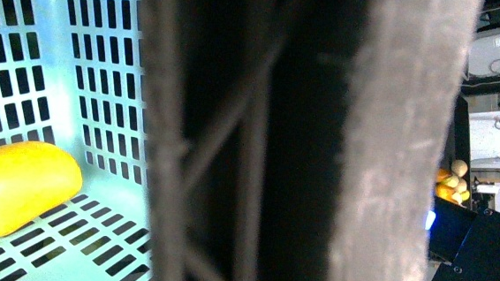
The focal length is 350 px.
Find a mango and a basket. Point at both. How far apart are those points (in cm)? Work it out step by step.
Mango: pixel (5, 188), depth ~ 25.1 cm
Basket: pixel (101, 61), depth ~ 28.8 cm
Gap in the image plane ~ 11.4 cm
Depth gap = 28.8 - 25.1 = 3.7 cm
Straight-line distance = sqrt(gap in the image plane**2 + depth gap**2) = sqrt(11.4**2 + 3.7**2) = 12.0 cm
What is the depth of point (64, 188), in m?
0.288
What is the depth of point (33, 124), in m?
0.306
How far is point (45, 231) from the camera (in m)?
0.281
